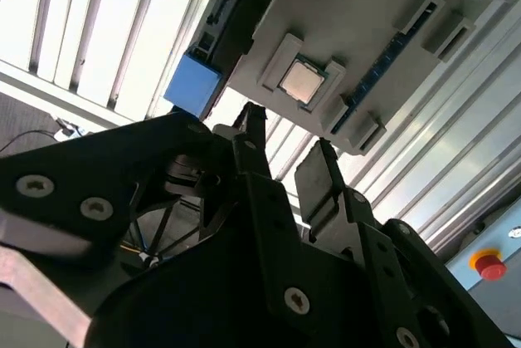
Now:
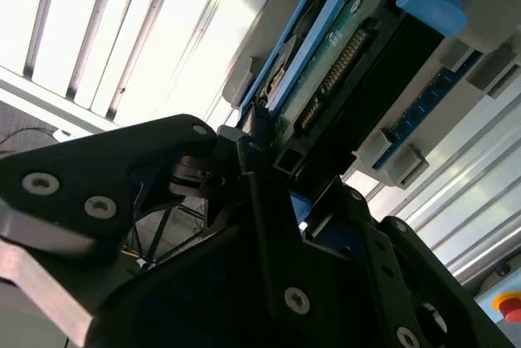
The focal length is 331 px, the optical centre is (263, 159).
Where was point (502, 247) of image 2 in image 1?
[476, 205]
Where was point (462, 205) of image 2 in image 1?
[429, 163]
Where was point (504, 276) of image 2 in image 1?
[479, 233]
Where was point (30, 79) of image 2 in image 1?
out of view
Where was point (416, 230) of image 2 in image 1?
[386, 192]
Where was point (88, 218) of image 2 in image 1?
on the gripper
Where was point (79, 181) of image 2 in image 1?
on the gripper
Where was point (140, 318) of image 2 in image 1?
on the gripper
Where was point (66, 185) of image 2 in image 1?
on the gripper
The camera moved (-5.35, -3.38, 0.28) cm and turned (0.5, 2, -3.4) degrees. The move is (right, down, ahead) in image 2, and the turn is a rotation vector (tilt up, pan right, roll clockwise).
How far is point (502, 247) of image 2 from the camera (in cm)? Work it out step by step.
In image 1: (476, 205)
Lens distortion: small
Without the rotation = (476, 205) rotated by (-0.5, -2, 3.4) degrees = (457, 219)
Parallax in x = 457 − 502 = -45 px
Pixels from centre = 457 − 263 = 194 px
Depth = (focal length × move right − pixels from centre × move ahead) / parallax = (331 × (-5.35) − 194 × 0.28) / (-45) = (-1770.85 − 54.32) / (-45) = -1825.17 / (-45) = 40.6 cm
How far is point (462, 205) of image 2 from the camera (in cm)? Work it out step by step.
In image 1: (429, 163)
Lens distortion: small
Without the rotation = (429, 163) rotated by (-0.5, -2, 3.4) degrees = (414, 175)
Parallax in x = 414 − 462 = -48 px
Pixels from centre = 414 − 263 = 151 px
Depth = (focal length × move right − pixels from centre × move ahead) / parallax = (331 × (-5.35) − 151 × 0.28) / (-48) = (-1770.85 − 42.28) / (-48) = -1813.13 / (-48) = 37.8 cm
